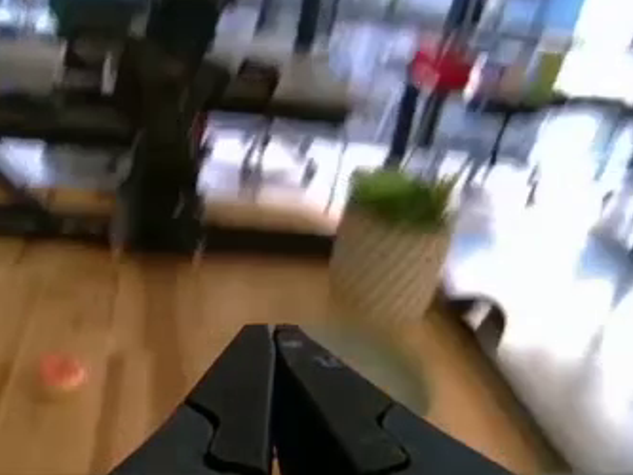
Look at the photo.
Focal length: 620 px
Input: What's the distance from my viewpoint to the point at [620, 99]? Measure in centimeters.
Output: around 248.5 cm
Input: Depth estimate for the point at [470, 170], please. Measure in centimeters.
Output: around 376.8 cm
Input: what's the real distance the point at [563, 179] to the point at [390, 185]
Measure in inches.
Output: around 138.0 in
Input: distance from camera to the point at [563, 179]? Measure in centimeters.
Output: around 395.2 cm
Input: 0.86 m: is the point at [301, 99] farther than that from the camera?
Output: yes
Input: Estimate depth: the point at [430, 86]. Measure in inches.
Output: around 92.3 in
